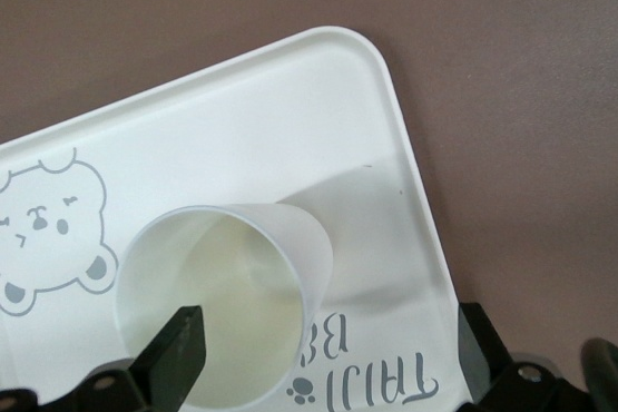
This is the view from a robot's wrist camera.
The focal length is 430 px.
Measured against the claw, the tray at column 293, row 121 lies left.
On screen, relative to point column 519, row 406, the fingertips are higher.
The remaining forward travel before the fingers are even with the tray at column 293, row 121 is 7.9 centimeters.
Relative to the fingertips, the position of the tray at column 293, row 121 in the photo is higher.
